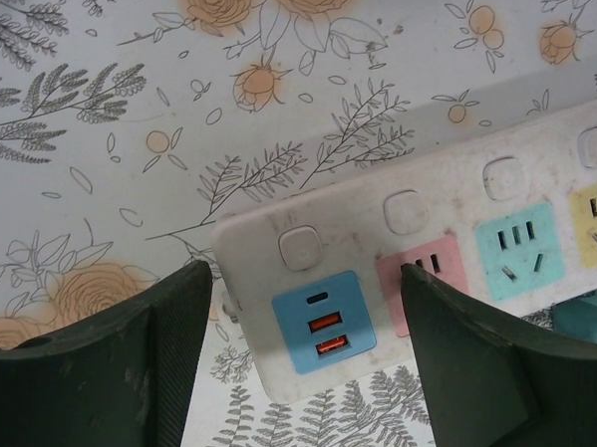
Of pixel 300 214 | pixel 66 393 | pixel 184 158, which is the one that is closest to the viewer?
pixel 66 393

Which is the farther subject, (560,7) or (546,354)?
(560,7)

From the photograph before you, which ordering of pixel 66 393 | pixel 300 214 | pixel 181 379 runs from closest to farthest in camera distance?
1. pixel 66 393
2. pixel 181 379
3. pixel 300 214

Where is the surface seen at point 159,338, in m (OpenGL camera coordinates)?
(-0.035, -0.029, -0.097)

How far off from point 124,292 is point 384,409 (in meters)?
0.136

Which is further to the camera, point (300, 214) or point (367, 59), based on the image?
point (367, 59)

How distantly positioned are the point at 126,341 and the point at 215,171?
10.0cm

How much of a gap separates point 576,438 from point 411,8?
0.167 metres

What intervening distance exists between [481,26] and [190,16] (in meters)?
0.127

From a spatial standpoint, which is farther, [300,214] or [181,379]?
[300,214]

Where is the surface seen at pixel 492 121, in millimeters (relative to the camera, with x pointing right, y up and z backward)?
(90, 47, -179)

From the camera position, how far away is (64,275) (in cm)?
16.6

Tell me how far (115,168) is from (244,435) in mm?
136

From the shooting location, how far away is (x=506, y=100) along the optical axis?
178 millimetres

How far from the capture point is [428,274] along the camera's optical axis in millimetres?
127

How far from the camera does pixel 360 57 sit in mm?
168

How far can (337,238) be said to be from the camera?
14.6 cm

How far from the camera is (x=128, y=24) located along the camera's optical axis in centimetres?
15.5

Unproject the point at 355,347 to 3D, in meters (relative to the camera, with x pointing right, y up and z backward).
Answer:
(0.022, -0.049, -0.153)

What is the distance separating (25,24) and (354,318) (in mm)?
172

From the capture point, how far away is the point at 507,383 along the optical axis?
0.070m

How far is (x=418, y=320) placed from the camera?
126 mm

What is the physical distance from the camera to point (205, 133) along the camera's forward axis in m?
0.165
